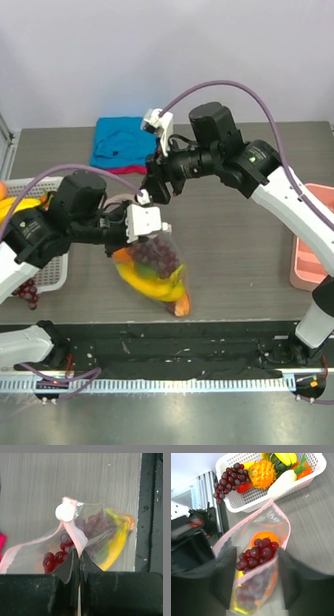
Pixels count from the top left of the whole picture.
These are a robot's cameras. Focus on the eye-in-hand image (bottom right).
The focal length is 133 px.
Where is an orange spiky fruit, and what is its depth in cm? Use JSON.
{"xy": [262, 473], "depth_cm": 46.3}
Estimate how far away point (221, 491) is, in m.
0.456
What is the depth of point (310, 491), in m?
0.499
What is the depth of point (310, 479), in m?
0.440
